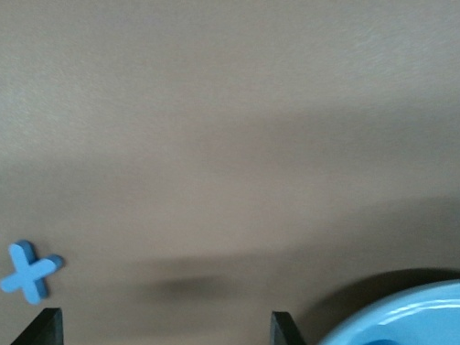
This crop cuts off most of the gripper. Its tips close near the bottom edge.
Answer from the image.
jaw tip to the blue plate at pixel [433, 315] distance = 0.148 meters
